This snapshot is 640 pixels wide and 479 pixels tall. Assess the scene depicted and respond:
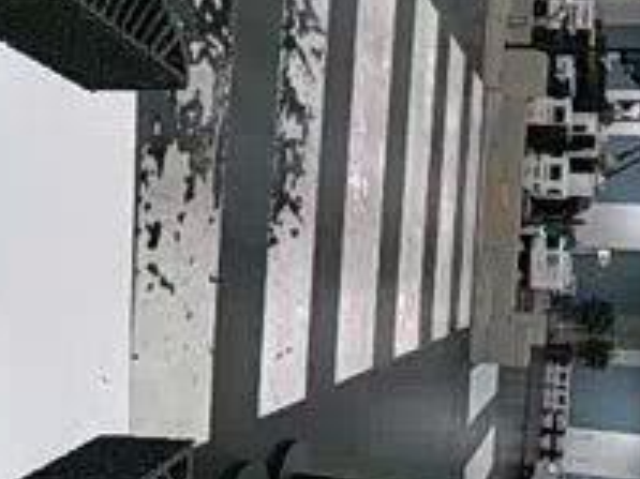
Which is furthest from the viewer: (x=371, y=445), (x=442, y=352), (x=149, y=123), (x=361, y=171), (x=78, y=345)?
(x=442, y=352)

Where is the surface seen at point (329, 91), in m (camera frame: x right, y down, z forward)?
(0.052, -0.621, 2.994)

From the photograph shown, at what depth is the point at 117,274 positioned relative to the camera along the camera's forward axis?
2.107ft

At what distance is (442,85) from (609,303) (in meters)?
9.578

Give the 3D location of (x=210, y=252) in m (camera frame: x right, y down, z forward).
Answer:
(-0.320, 0.041, 2.213)

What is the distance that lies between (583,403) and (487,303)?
7.756m

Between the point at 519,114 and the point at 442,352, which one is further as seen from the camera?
the point at 519,114

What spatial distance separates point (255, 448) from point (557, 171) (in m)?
7.282

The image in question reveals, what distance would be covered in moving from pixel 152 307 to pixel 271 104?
3.001 feet

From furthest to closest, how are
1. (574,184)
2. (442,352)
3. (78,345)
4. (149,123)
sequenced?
(574,184) → (442,352) → (149,123) → (78,345)

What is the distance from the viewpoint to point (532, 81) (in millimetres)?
6485

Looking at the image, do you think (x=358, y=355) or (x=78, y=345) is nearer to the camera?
(x=78, y=345)

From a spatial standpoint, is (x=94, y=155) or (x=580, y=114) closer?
(x=94, y=155)

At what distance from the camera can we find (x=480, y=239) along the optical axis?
6.628 metres

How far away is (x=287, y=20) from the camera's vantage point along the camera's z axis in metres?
2.606

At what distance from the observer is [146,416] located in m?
1.959

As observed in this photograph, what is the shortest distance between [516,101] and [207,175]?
5506mm

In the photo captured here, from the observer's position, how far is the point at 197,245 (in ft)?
7.055

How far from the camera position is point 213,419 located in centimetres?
227.3

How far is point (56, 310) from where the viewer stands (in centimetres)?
58.0

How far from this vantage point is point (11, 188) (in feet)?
1.765

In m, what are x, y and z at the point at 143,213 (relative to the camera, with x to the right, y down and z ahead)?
(-0.444, -0.065, 1.913)

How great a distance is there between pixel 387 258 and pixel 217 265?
1.737m
